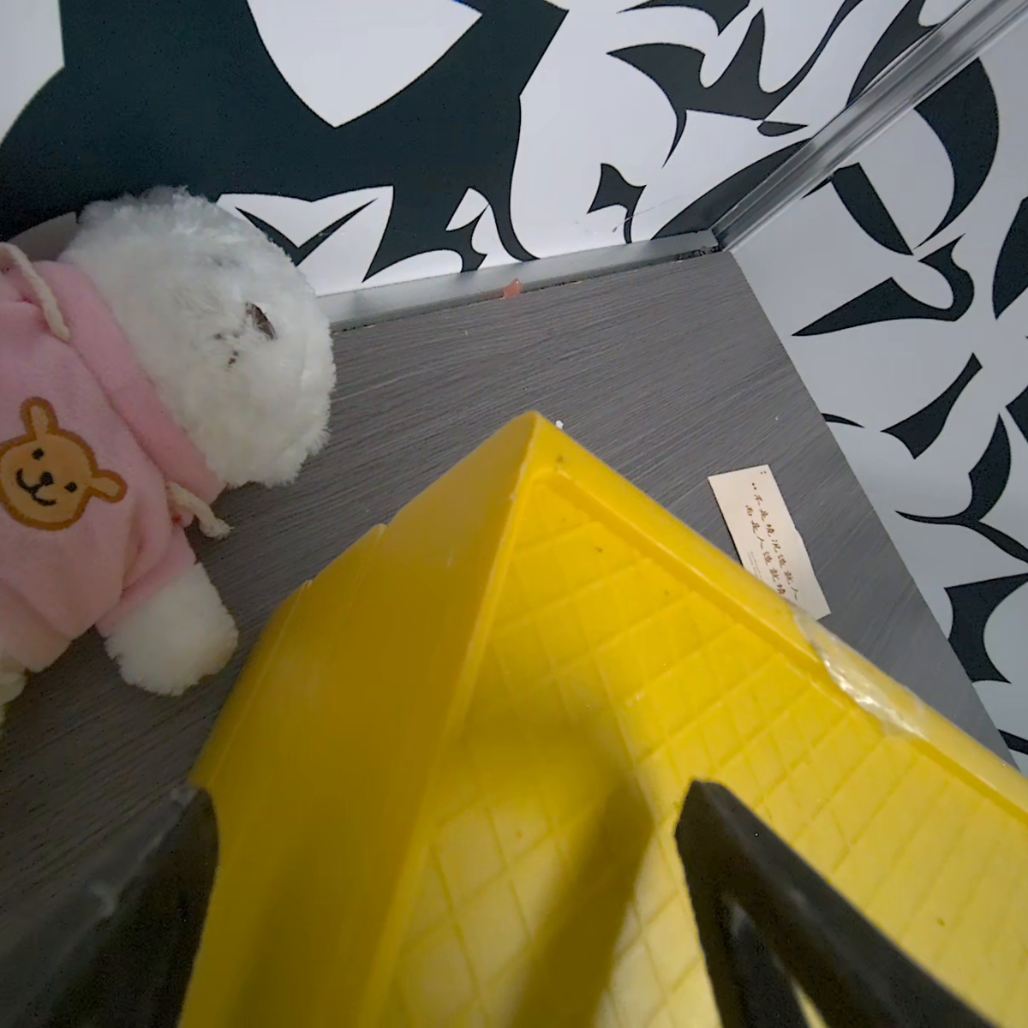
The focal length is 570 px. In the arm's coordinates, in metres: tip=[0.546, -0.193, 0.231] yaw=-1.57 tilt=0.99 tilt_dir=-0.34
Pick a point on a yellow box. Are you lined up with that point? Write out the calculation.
Yellow box: at (534, 658)
Where the gripper would land if lowered straight down: (439, 819)
Gap right in the picture ≈ 0.011 m
Gap up in the picture ≈ 0.023 m
Picture right, in the arm's axes = (cos(yaw), sin(yaw)) = (cos(-1.57), sin(-1.57)) = (0.001, -1.000)
Picture up, in the arm's axes = (-sin(yaw), cos(yaw)) = (1.000, 0.001)
Move = gap right · picture right + gap up · picture up = 0.011 · (0.001, -1.000) + 0.023 · (1.000, 0.001) = (0.023, -0.011) m
Goal = tip + move = (0.546, -0.193) + (0.023, -0.011) = (0.569, -0.204) m
Distance to move = √(0.023² + (-0.011)²) = 0.025 m
Lined up (within 0.02 m)? 0.025 ≥ 0.02, so no
